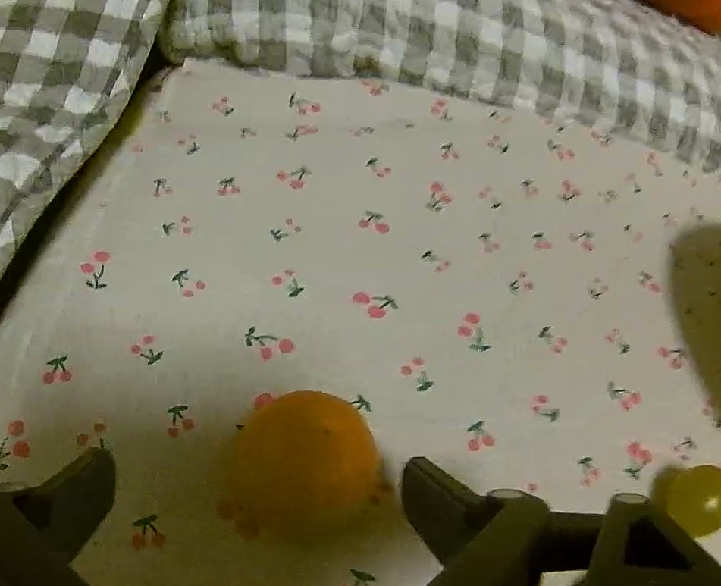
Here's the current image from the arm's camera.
the surface at (154, 164) observed depth	245 mm
farther item, the surface at (44, 275) vs the orange at (306, 462)	The surface at (44, 275)
depth order the surface at (540, 528) vs the surface at (330, 209) - farther	The surface at (330, 209)
3D distance between the surface at (540, 528) and the orange at (306, 462)	71 mm
measured distance the surface at (154, 164) to the surface at (186, 315)	88 mm
distance from camera to the surface at (186, 315)	200 mm
